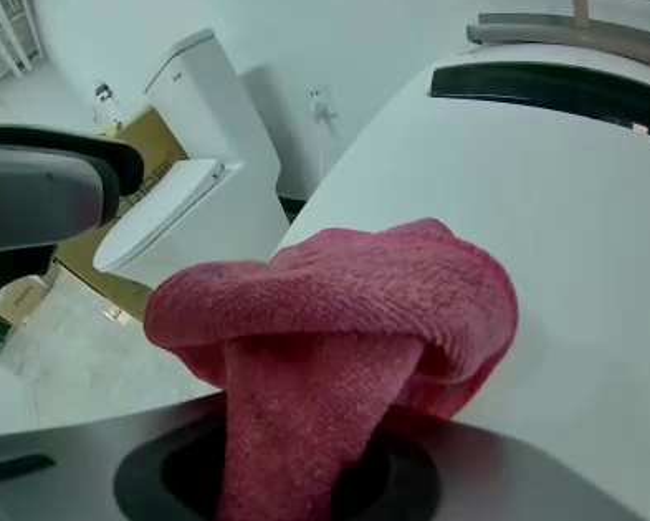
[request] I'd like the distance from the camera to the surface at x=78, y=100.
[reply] 202.6 centimeters
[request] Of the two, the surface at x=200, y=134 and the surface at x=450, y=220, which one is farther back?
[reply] the surface at x=200, y=134
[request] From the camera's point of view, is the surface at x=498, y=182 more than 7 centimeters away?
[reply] yes
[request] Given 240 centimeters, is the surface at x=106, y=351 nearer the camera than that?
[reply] yes
